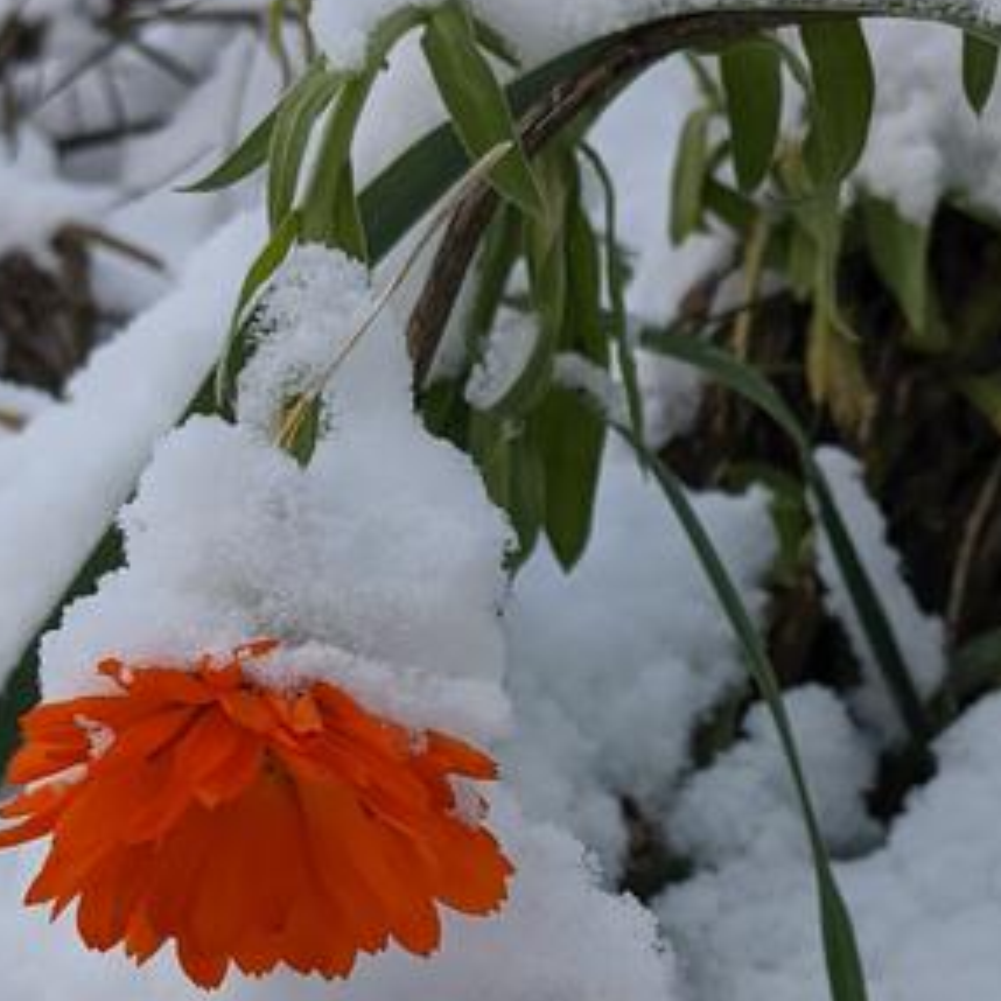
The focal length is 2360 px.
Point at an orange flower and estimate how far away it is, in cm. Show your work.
Pixel: (243, 820)
Opposite edges: (12, 778), (509, 869)
Size in the image = sqrt((509 - 12)^2 + (869 - 778)^2) = 505 px
Physical size ≈ 6.0 cm
Depth = focal length * physical size / size in the image = 2360 * 6.0 / 505 = 28.0 cm
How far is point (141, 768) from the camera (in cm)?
27.3
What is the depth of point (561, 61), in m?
0.34
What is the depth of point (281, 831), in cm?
28.5
